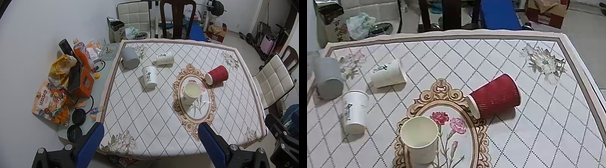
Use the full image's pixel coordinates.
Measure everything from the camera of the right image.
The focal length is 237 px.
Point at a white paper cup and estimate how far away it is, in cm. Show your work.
Position in the image: (420, 138)
Endpoints: (402, 142), (436, 138)
Apparent size = √((436 - 402)² + (142 - 138)²) = 34 px
True size ≈ 6.8 cm
Distance from the camera = focal length × true size / apparent size = 237 × 6.8 / 34 = 47.4 cm
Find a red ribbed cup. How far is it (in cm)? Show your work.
Position in the image: (495, 96)
Endpoints: (470, 109), (517, 86)
Apparent size = √((517 - 470)² + (109 - 86)²) = 52 px
True size ≈ 12.4 cm
Distance from the camera = focal length × true size / apparent size = 237 × 12.4 / 52 = 56.5 cm
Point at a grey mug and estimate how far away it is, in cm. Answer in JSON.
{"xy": [326, 78], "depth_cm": 56.8}
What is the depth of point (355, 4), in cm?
134.7
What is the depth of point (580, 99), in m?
0.651
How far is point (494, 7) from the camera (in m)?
1.915
